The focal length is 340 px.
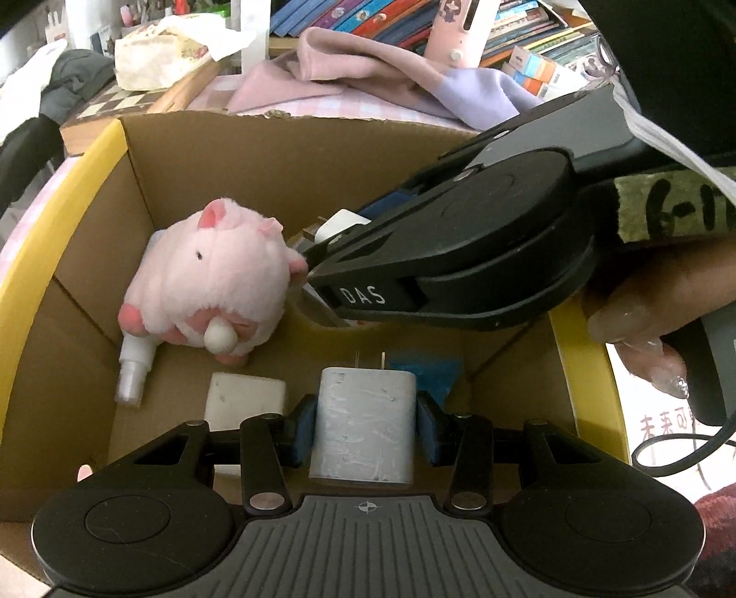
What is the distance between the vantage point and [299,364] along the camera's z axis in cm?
20.3

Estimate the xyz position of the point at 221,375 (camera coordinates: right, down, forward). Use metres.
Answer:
(-0.077, 0.029, 0.164)

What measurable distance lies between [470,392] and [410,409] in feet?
0.311

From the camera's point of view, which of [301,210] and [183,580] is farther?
[301,210]

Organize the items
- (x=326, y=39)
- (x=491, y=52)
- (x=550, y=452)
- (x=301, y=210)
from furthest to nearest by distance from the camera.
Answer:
(x=491, y=52) > (x=326, y=39) > (x=301, y=210) > (x=550, y=452)

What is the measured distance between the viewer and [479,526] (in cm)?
5.2

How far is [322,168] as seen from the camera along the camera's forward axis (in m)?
0.183

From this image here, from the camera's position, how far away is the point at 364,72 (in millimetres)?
354

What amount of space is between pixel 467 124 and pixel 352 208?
291 millimetres

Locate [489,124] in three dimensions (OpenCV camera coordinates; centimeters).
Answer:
(15.8, -25.6, 38.4)

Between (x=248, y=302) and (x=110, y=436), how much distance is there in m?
0.139

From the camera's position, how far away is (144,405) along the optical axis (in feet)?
0.560

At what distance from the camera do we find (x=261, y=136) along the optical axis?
16.2 cm

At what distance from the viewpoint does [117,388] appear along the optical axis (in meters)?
0.155

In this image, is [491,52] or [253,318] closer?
[253,318]

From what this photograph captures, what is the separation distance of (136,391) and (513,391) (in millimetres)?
205

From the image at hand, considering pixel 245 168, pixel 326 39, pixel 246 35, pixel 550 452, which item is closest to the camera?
pixel 550 452

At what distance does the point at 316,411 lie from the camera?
0.126 meters

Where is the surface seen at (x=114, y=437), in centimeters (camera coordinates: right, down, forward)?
(-15.5, 7.2, 15.7)

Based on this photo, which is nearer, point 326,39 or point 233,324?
point 233,324

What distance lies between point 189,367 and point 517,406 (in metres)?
0.186

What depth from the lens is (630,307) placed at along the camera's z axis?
0.076 metres

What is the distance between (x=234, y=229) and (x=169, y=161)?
10.2cm
